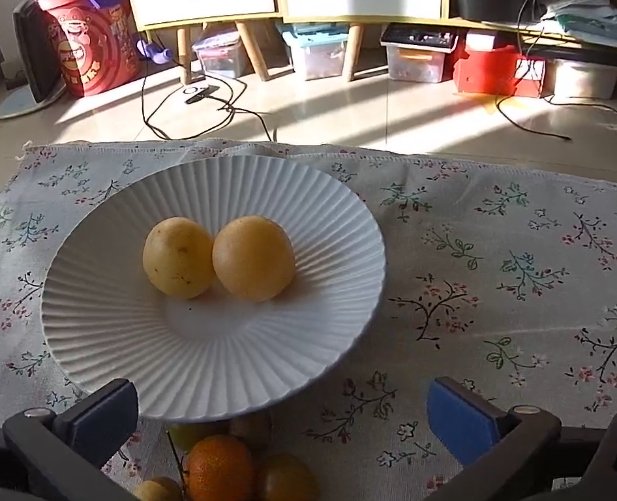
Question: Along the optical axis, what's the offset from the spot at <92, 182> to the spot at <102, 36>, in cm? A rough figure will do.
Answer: The range offset of the spot at <102, 36> beyond the spot at <92, 182> is 60 centimeters.

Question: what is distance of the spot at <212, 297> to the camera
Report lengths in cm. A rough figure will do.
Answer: In camera coordinates, the spot at <212, 297> has a depth of 23 centimeters.

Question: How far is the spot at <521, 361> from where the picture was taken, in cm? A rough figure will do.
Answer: Measured from the camera, the spot at <521, 361> is 20 centimeters away.

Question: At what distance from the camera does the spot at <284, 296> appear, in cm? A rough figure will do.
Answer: The depth of the spot at <284, 296> is 22 centimeters.

